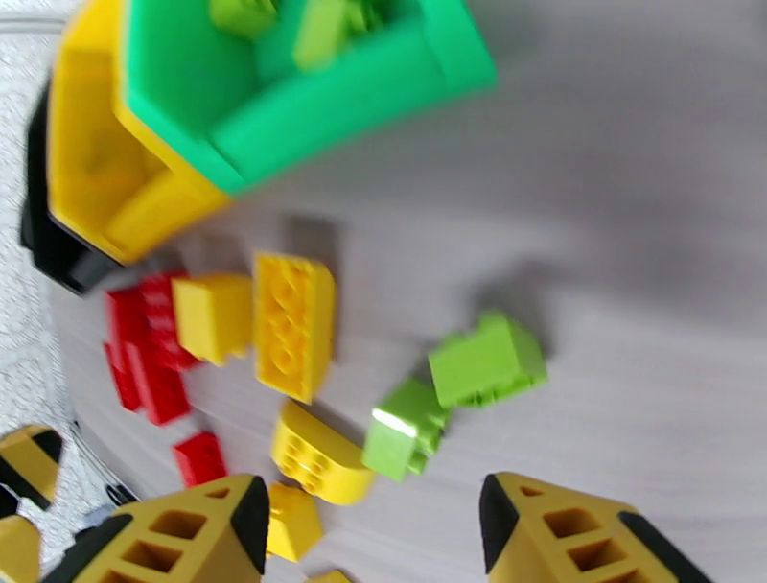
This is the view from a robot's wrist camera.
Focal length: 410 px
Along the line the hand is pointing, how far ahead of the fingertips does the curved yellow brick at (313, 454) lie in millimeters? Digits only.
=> 75
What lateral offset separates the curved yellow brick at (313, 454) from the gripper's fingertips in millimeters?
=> left: 36
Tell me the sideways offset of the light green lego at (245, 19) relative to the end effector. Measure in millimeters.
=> left: 69
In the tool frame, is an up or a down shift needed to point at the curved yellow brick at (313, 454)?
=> down
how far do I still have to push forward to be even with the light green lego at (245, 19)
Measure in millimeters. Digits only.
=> 141
